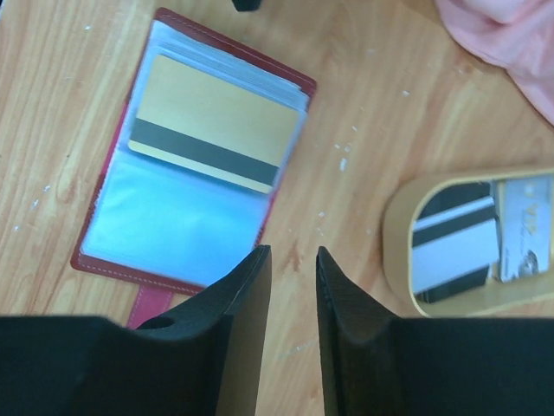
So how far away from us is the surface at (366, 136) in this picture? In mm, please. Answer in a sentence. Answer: I'd say 262 millimetres.
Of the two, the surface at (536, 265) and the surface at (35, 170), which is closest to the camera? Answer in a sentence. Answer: The surface at (35, 170) is nearer the lens.
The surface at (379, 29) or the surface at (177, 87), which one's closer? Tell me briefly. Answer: The surface at (177, 87), I think.
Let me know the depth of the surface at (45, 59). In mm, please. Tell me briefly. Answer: 210 millimetres or so.
